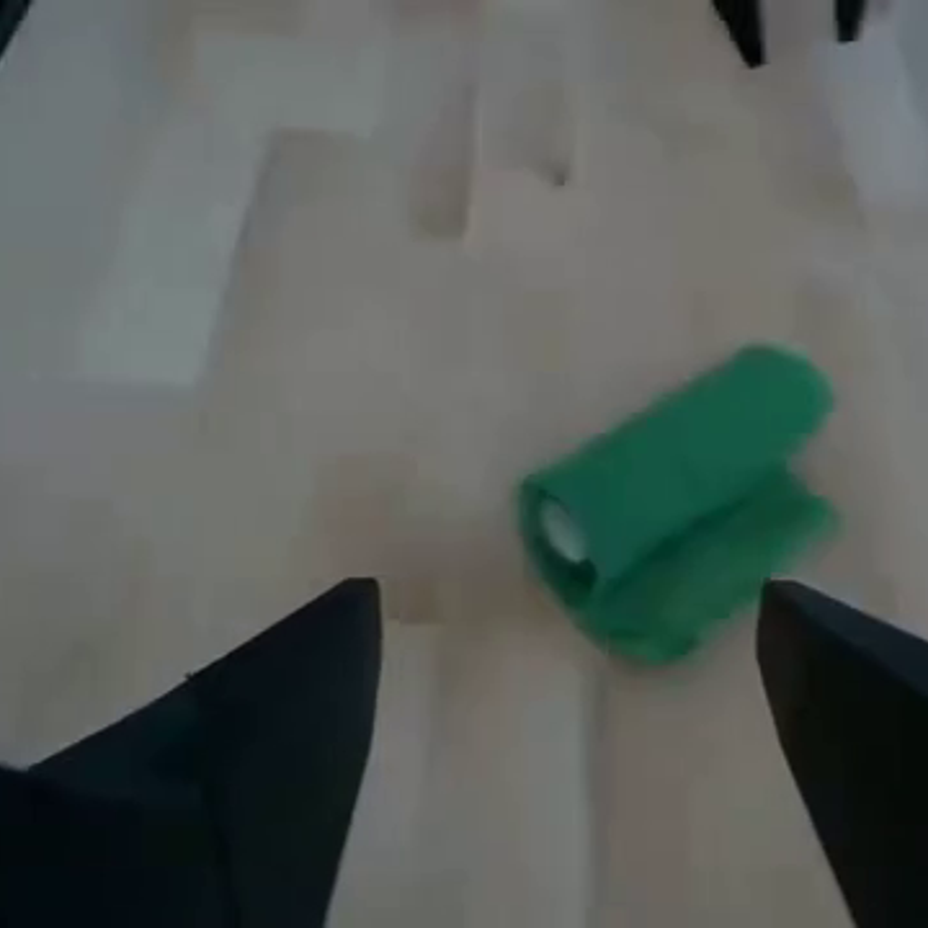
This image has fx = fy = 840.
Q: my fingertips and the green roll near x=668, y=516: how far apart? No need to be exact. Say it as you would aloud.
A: Fourteen centimetres
